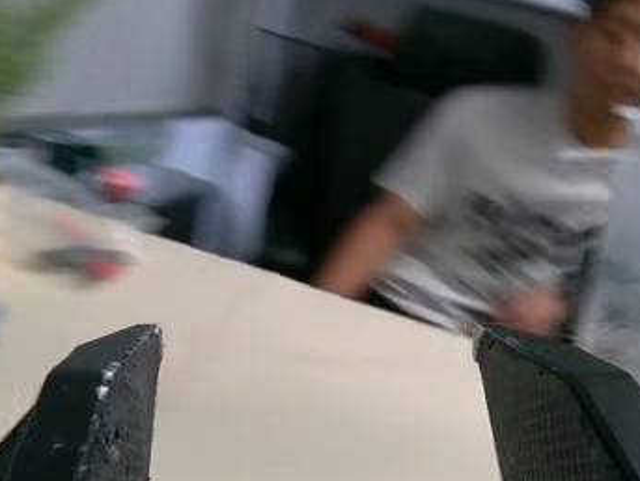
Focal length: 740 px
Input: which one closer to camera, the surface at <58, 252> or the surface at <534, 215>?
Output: the surface at <58, 252>
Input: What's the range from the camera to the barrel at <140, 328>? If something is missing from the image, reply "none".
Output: none
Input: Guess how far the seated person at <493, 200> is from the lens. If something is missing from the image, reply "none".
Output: 124.9 cm
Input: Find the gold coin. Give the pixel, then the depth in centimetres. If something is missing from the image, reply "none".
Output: none
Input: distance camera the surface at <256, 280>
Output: 80.4 cm
